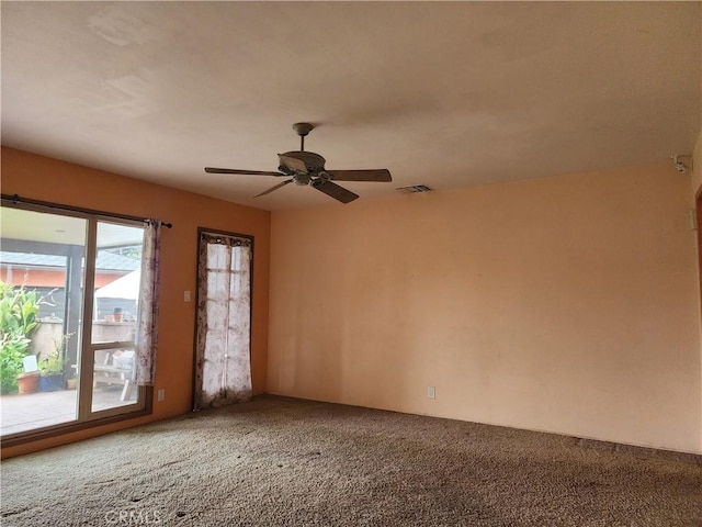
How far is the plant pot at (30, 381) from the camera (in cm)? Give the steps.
Edge pixels: (17, 382), (39, 382)
Actual span ≈ 18.8 cm
Span in pixels = 39 - 17 = 22 px
Focal length ≈ 460 px
Depth = focal length * actual span / span in pixels = 460 * 18.8 / 22 = 393.1 cm
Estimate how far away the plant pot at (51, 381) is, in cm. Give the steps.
Edge pixels: (39, 382), (63, 382)
Actual span ≈ 20.8 cm
Span in pixels = 63 - 39 = 24 px
Depth = focal length * actual span / span in pixels = 460 * 20.8 / 24 = 398.7 cm
